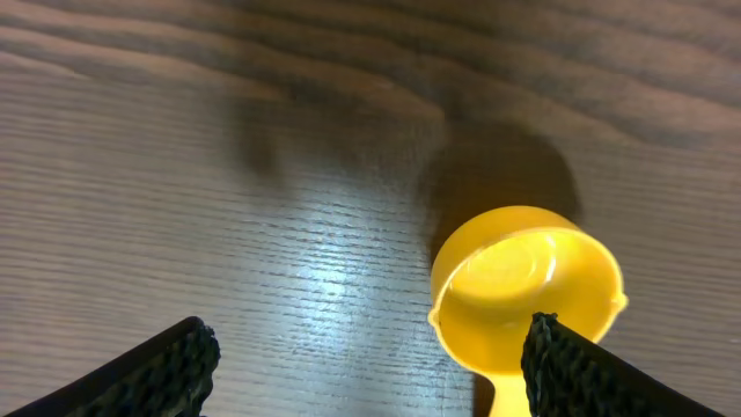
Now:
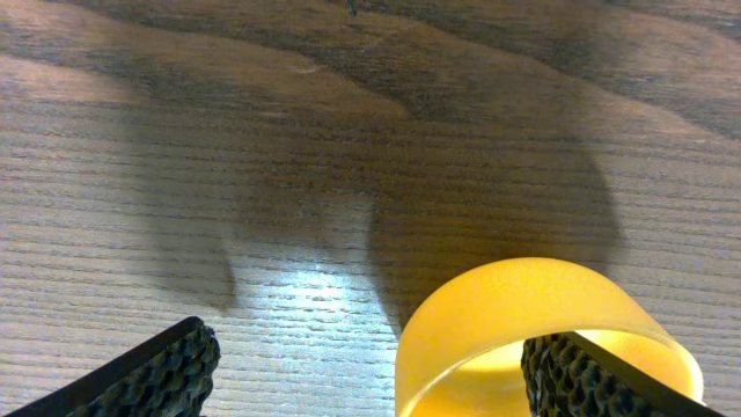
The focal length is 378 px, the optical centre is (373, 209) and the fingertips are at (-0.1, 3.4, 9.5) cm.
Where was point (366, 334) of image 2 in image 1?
[406, 269]
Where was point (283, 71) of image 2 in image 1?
[373, 86]
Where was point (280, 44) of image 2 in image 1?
[373, 70]
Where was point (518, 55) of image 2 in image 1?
[513, 85]
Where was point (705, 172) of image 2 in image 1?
[631, 163]
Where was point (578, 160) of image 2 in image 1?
[550, 152]
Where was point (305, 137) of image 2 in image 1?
[381, 128]
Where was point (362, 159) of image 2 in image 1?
[415, 144]
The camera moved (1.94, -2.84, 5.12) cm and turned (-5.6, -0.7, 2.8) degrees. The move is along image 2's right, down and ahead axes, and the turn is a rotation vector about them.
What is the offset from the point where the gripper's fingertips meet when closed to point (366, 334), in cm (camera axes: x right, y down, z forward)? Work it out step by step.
Match in image 1: (406, 269)
Lens distortion: small
With the camera's turn undone = (406, 269) rotated by (5.6, 0.7, -2.8) degrees = (412, 230)
Disparity in y = 230 - 334 = -104 px
Pixels from centre = 230 - 209 = 21 px
Depth = (focal length · move down - pixels from centre · move ahead) / disparity = (378 · (-2.84) - 21 · 5.12) / (-104) = (-1073.52 - 107.52) / (-104) = -1181.04 / (-104) = 11.4 cm
Right of the camera = (x - centre x) · depth / focal length = (366 - 373) · 11.4 / 378 = -0.2 cm
Down from the camera = (y - centre y) · depth / focal length = (334 - 209) · 11.4 / 378 = 3.8 cm
From the fingertips = (right, down, depth) - fingertips = (-0.2, 3.8, 11.4) - (-0.1, 3.4, 9.5) = (-0.1, 0.4, 1.9) cm
Would closing now pinch that exact spot? maybe
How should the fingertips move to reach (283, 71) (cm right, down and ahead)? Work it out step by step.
Match in image 1: (373, 86)
Lens distortion: small
With the camera's turn undone = (373, 86) rotated by (5.6, 0.7, -2.8) degrees = (371, 44)
Disparity in x = 371 - 283 = 88 px
Pixels from centre = 371 - 373 = -2 px
Depth = (focal length · move right - pixels from centre · move ahead) / disparity = (378 · 1.94 - (-2) · 5.12) / 88 = (733.32 - (-10.24)) / 88 = 743.56 / 88 = 8.4 cm
Right of the camera = (x - centre x) · depth / focal length = (283 - 373) · 8.4 / 378 = -2.0 cm
Down from the camera = (y - centre y) · depth / focal length = (71 - 209) · 8.4 / 378 = -3.1 cm
From the fingertips = (right, down, depth) - fingertips = (-2.0, -3.1, 8.4) - (-0.1, 3.4, 9.5) = (-1.9, -6.5, -1.1) cm
Would closing now pinch that exact spot? no
